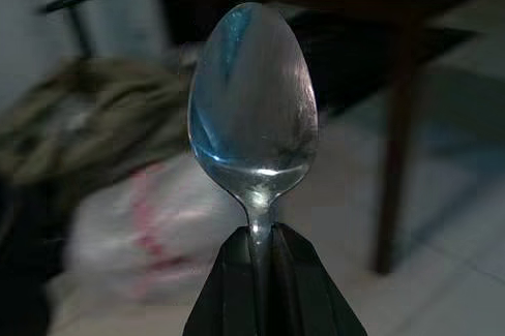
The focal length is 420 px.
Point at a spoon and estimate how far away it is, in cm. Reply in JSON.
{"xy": [253, 109], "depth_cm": 12.1}
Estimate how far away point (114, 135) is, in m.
1.044
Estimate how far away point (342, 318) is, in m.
0.075
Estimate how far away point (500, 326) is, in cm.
86.8
